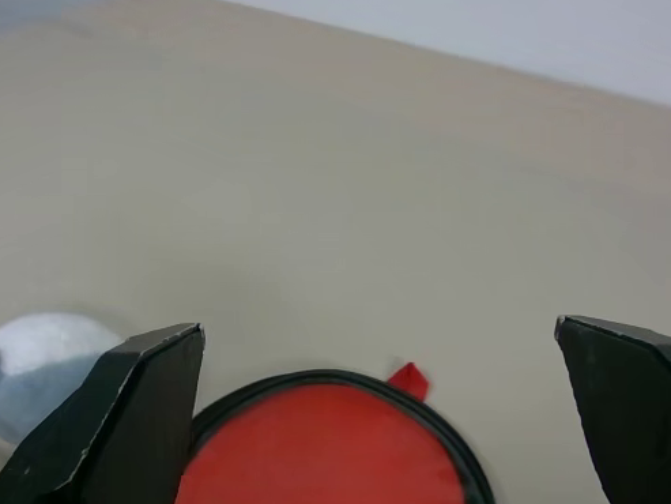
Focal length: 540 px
- lens-to-pixel (624, 496) distance (m): 0.08
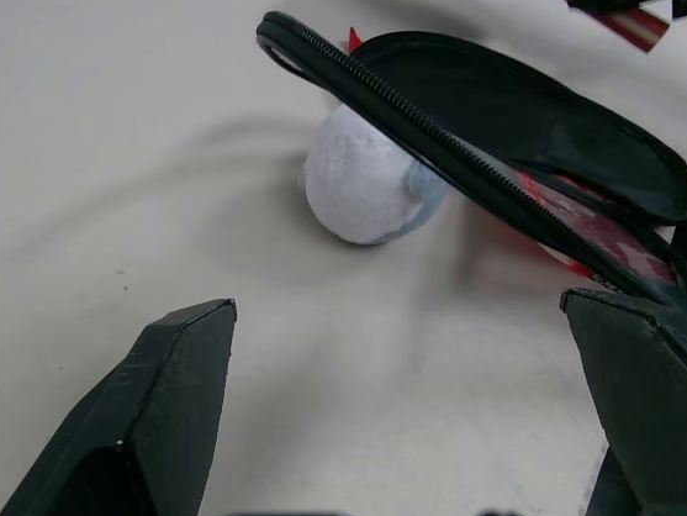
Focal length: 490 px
- lens-to-pixel (200, 363) distance (m): 0.08
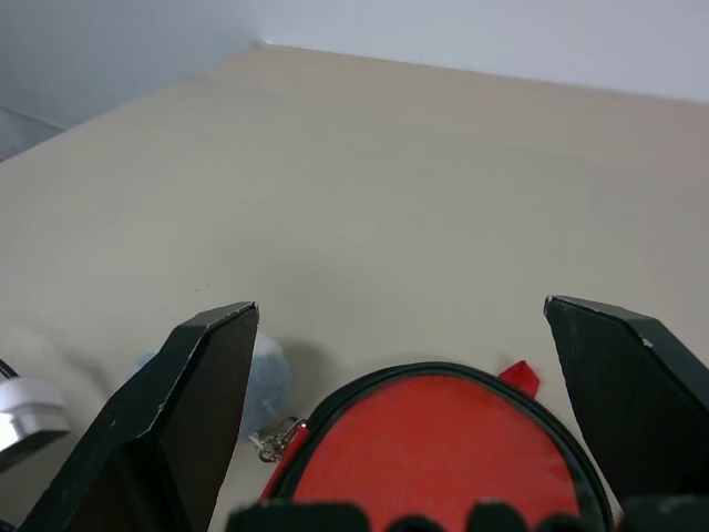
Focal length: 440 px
- lens-to-pixel (172, 495) distance (m): 0.06
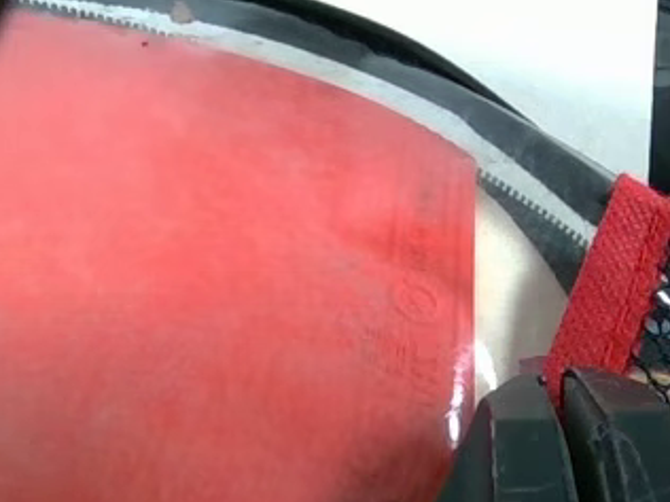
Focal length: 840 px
- lens-to-pixel (586, 267) distance (m): 0.11
